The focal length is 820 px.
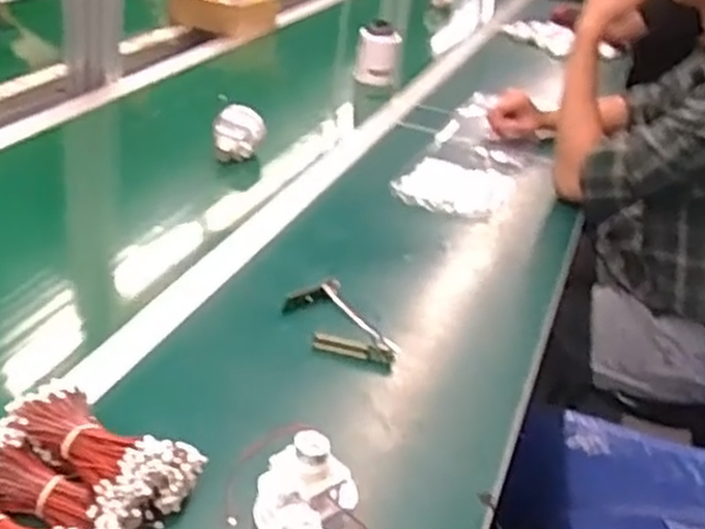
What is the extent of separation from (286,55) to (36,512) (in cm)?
229.4

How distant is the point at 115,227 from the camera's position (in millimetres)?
1663

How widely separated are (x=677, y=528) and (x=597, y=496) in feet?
0.347

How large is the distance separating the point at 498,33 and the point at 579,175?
3.787 ft

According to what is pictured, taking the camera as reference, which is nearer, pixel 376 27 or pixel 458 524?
pixel 458 524

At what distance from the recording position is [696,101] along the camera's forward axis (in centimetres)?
118.6

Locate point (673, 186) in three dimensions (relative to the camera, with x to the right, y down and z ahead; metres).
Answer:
(0.464, -0.114, 1.250)

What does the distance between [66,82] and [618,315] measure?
1.040m

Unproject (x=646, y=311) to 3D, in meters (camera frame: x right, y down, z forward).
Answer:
(0.475, 0.077, 1.391)

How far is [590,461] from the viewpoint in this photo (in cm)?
110.4

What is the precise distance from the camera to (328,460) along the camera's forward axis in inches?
23.66

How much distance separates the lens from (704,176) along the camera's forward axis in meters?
1.262

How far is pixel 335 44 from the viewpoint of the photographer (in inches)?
105.80

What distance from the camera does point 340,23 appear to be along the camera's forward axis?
2.658 m

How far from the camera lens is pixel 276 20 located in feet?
6.475

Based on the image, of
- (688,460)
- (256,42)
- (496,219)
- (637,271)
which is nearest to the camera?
(688,460)

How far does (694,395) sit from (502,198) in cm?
45.6

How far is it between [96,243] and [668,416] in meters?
1.191

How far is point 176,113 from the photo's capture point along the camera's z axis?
1.893 metres

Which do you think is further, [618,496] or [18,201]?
[18,201]

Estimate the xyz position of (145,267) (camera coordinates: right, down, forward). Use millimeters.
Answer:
(-495, 6, 1934)

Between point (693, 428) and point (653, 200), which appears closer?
point (653, 200)

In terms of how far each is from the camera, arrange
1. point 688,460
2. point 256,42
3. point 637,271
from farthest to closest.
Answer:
point 256,42 > point 637,271 > point 688,460
